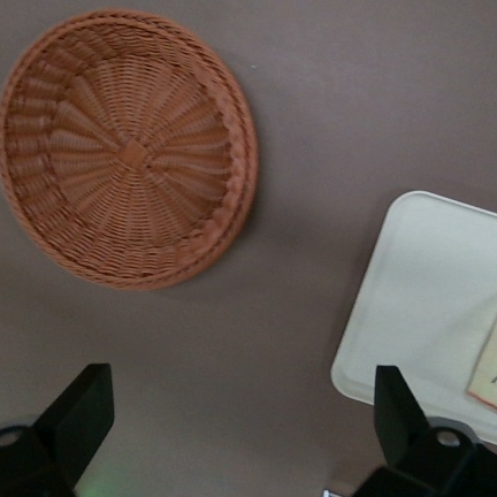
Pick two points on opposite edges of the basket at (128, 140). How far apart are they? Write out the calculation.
Actual size ≈ 28.9 cm
Opposite edges: (126, 10), (126, 288)
Size in the image = 288 − 10 = 278 px
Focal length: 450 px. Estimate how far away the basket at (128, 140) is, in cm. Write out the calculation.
Distance from the camera = focal length × actual size / size in the image = 450 × 28.9 / 278 = 46.8 cm
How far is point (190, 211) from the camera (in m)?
0.513
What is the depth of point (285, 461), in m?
0.584
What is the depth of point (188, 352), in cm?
56.8
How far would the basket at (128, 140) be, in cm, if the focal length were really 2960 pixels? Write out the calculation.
Distance from the camera = focal length × actual size / size in the image = 2960 × 28.9 / 278 = 307.7 cm
